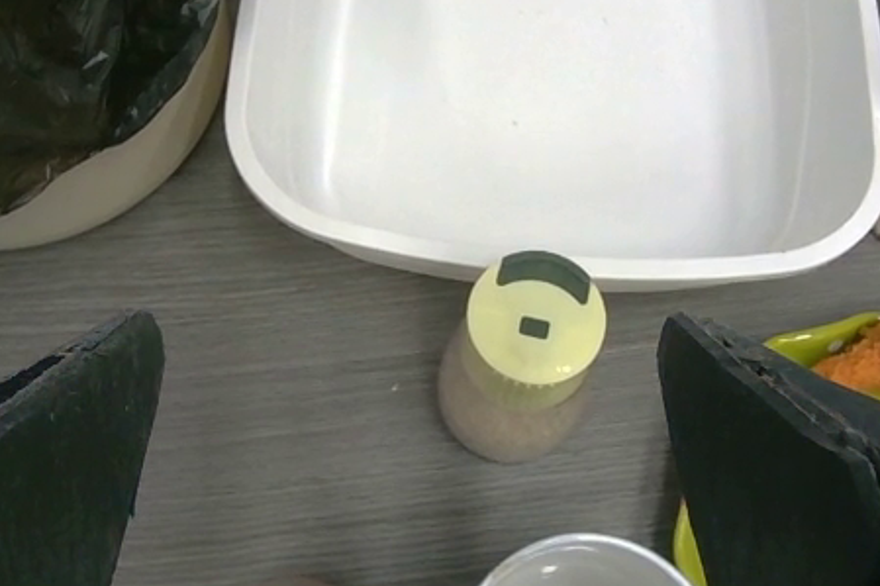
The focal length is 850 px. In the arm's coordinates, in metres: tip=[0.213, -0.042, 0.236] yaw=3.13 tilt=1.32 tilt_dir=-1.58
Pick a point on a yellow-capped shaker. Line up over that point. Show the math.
Yellow-capped shaker: at (522, 379)
Going straight down, the gripper lands at: (421, 507)
Offset right in the image ≈ 0.032 m
Offset up in the image ≈ 0.026 m
Image right, in the arm's axes = (cos(yaw), sin(yaw)) = (cos(3.13), sin(3.13)) = (-1.000, 0.012)
Image up, in the arm's axes = (-sin(yaw), cos(yaw)) = (-0.012, -1.000)
Move = offset right × image right + offset up × image up = 0.032 × (-1.000, 0.012) + 0.026 × (-0.012, -1.000) = (-0.032, -0.026) m
Target = tip + move = (0.213, -0.042) + (-0.032, -0.026) = (0.181, -0.068) m
Length of the move = √((-0.032)² + (-0.026)²) = 0.041 m
Lined up before the move (within 0.02 m)? 0.041 ≥ 0.02, so no
